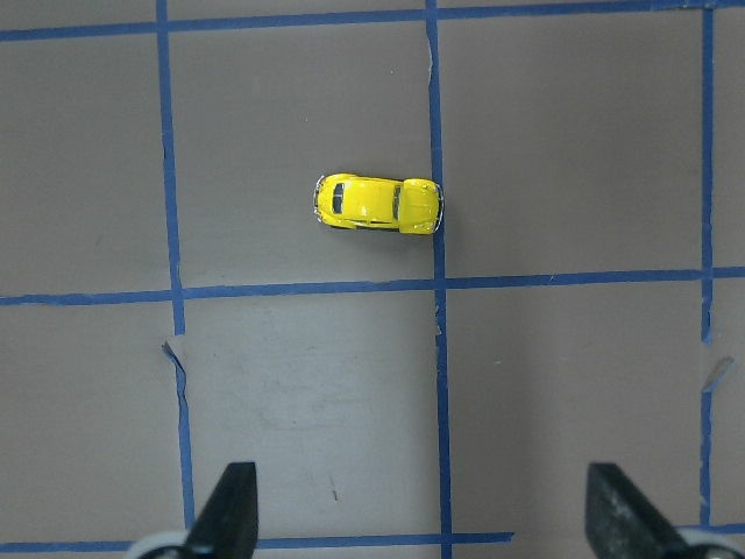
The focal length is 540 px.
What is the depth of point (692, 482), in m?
0.499
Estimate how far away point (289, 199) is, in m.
0.487
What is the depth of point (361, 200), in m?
0.450
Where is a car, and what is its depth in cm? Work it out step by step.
Location: (350, 200)
Opposite edges: (313, 199), (442, 207)
Size in pixels = sqrt((442 - 313)^2 + (207 - 199)^2) = 129 px
Physical size: about 11.2 cm
Depth = focal length * physical size / size in pixels = 540 * 11.2 / 129 = 46.9 cm
